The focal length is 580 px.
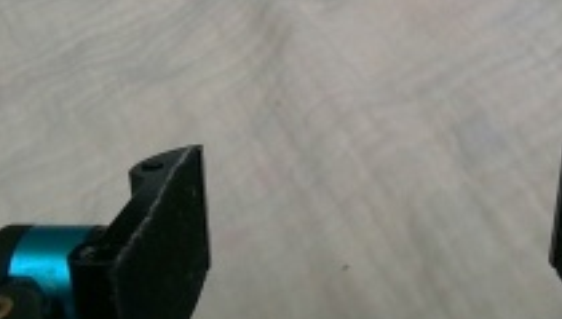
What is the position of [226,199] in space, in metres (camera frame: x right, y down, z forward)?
(-0.015, 0.011, 0.167)

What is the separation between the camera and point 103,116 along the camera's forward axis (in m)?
0.200

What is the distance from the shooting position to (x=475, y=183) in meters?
0.150

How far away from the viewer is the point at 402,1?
0.647ft

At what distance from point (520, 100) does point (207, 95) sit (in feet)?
0.321

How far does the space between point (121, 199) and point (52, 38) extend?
0.091 m

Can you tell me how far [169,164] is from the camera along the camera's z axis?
0.305 ft

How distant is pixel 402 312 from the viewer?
13.6 cm

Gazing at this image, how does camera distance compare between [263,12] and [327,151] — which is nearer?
[327,151]

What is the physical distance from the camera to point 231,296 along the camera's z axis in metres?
0.150

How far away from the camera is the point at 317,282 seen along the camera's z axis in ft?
0.478

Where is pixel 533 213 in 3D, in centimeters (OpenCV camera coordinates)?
(6.3, 1.3, 14.1)

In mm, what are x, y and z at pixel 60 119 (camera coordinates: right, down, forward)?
(-75, -14, 205)

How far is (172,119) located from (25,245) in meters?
0.116

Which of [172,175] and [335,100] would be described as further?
[335,100]

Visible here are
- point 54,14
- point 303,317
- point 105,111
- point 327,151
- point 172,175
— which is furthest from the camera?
point 54,14

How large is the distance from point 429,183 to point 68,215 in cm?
10.7

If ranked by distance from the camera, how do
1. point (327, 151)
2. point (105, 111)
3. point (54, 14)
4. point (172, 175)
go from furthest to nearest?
point (54, 14) > point (105, 111) > point (327, 151) > point (172, 175)

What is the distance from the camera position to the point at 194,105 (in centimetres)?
19.2

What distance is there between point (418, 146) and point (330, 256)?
41 millimetres

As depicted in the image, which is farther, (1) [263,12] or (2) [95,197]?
(1) [263,12]

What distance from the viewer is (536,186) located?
5.72 inches
